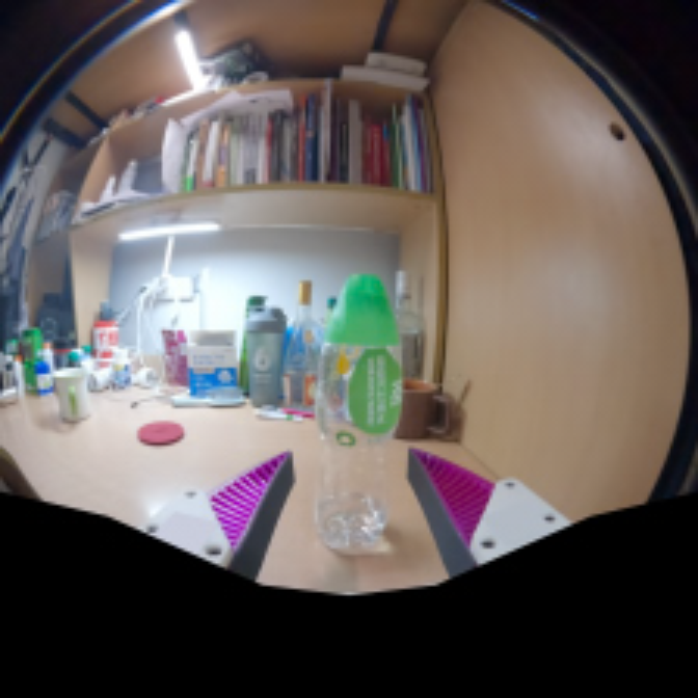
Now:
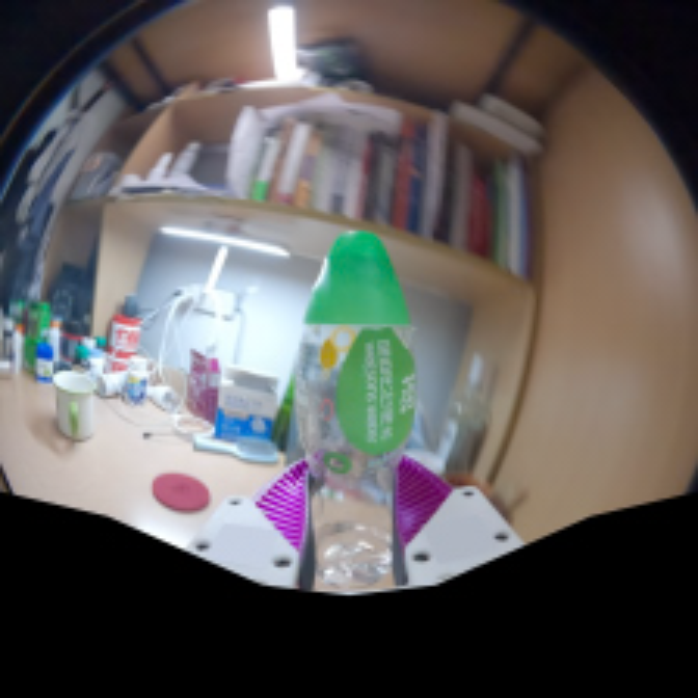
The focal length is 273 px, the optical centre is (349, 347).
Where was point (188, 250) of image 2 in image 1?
[145, 252]
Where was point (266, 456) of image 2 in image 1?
[234, 400]
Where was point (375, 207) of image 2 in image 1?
[281, 170]
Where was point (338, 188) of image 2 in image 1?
[248, 164]
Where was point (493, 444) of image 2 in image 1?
[432, 346]
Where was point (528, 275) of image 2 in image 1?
[429, 191]
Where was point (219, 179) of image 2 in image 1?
[157, 184]
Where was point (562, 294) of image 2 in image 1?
[461, 198]
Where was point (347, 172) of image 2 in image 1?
[255, 149]
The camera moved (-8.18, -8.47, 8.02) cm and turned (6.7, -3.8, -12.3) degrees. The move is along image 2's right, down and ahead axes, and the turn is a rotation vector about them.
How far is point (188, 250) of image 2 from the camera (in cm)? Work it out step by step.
Same point in image 1: (145, 252)
Lens distortion: too large to triangulate
Depth ≈ 74.5 cm
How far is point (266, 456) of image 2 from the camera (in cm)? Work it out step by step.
Same point in image 1: (234, 400)
Lens distortion: too large to triangulate
Depth ≈ 48.7 cm
